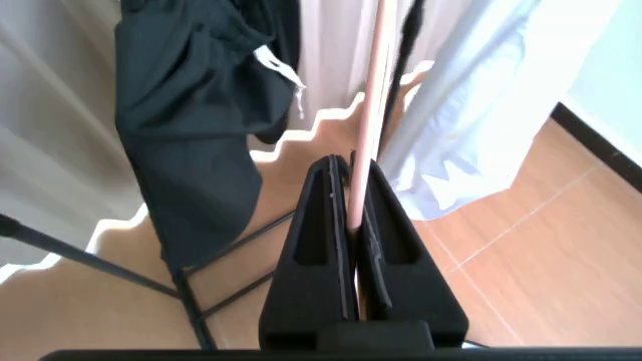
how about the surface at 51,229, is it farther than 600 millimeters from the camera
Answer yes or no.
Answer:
yes
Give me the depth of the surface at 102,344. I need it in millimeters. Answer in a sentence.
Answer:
I'd estimate 1076 millimeters.
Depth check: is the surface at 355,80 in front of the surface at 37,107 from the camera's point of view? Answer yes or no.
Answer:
no
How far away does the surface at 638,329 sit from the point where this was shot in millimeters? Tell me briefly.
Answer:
Looks like 1104 millimeters.
